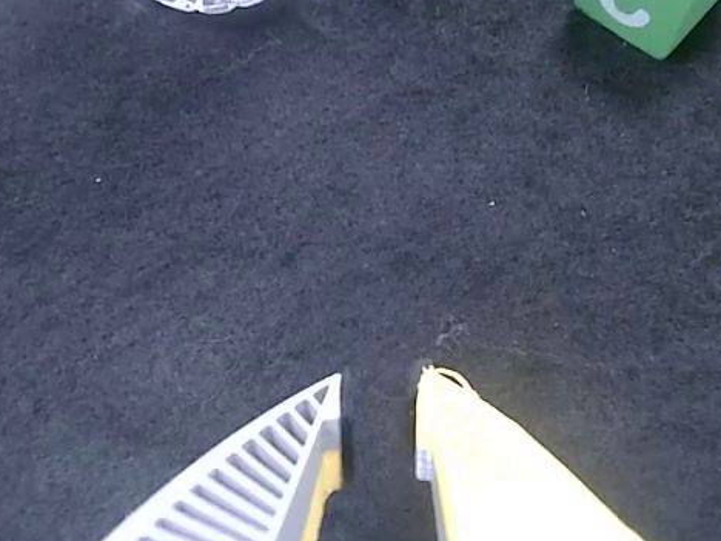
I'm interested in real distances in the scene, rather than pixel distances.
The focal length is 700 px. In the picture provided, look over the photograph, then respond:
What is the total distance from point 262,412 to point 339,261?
0.037 m

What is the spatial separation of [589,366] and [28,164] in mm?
138

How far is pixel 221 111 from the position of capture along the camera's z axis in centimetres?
17.1

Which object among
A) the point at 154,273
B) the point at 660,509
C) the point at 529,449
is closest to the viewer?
the point at 529,449

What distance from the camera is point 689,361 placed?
146mm

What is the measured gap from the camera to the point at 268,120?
0.169 metres

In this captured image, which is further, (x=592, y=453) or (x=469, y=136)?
(x=469, y=136)

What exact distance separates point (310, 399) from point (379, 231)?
0.169 ft

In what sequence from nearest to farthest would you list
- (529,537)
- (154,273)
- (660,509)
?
(529,537), (660,509), (154,273)

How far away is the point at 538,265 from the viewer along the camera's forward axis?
0.506 feet

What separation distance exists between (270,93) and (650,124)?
0.090m

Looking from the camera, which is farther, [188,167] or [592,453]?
[188,167]

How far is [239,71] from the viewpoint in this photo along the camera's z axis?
0.570 ft

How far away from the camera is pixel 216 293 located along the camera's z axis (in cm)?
15.8

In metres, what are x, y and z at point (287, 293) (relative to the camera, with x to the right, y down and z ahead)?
(-0.016, 0.005, 0.156)

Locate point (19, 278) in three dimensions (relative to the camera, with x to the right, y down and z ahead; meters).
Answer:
(-0.078, 0.002, 0.162)

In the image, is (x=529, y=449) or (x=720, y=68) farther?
(x=720, y=68)

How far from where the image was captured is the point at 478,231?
0.157 meters

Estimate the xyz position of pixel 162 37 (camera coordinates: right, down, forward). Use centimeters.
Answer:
(-5.0, -5.8, 17.8)

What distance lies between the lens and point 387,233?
0.159 metres

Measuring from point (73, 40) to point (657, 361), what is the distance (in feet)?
0.521

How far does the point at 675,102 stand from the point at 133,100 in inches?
5.10

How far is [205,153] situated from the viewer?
0.168 metres
